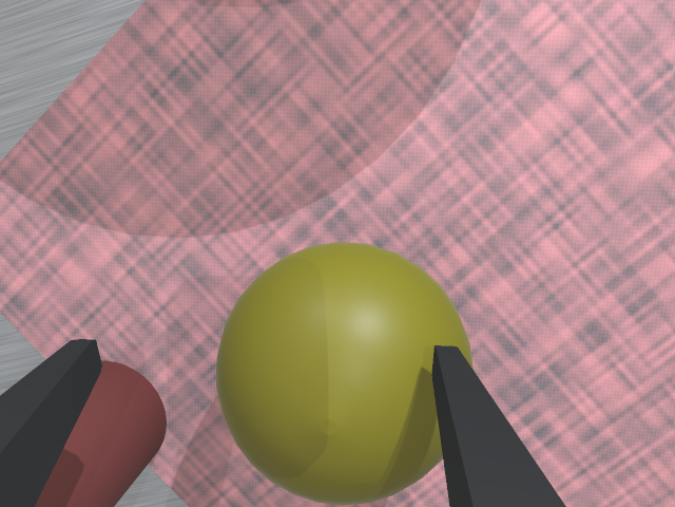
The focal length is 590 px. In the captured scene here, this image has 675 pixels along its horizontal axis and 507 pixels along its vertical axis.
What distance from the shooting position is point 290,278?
13.8cm

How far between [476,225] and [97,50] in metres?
0.129

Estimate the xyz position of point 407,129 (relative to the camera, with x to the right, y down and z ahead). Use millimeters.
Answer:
(21, -37, 176)

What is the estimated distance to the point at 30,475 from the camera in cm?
10.0

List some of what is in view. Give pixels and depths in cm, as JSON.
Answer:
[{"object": "cylinder", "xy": [108, 442], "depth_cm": 16.7}, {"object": "ball", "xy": [338, 372], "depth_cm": 12.3}]

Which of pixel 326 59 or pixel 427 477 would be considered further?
pixel 427 477

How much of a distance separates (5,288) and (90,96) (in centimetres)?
7.2

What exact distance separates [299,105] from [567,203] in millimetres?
86

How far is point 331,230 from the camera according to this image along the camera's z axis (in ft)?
0.603

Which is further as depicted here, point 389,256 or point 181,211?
point 181,211

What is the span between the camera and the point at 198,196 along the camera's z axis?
18.7cm

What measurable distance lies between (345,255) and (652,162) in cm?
9.7

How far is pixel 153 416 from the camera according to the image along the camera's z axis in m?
0.193

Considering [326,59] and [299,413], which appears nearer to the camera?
[299,413]

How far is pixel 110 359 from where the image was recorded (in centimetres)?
20.0

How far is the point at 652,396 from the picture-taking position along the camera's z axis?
0.182m

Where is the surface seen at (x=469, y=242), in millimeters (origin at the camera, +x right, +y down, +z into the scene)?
(40, -3, 180)

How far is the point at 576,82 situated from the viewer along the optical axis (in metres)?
0.168
